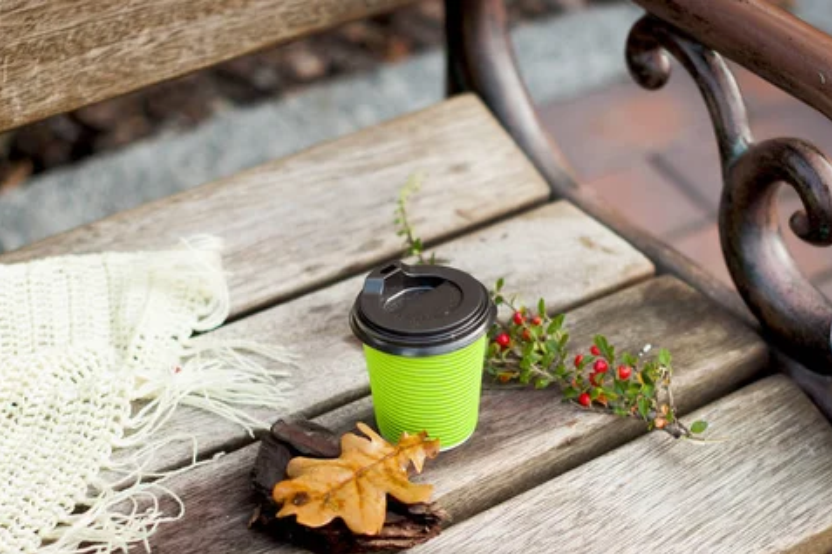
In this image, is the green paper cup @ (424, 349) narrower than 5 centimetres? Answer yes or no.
No.

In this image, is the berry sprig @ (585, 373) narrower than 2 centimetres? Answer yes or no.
No.

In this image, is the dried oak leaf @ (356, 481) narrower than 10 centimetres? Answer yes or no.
Yes.

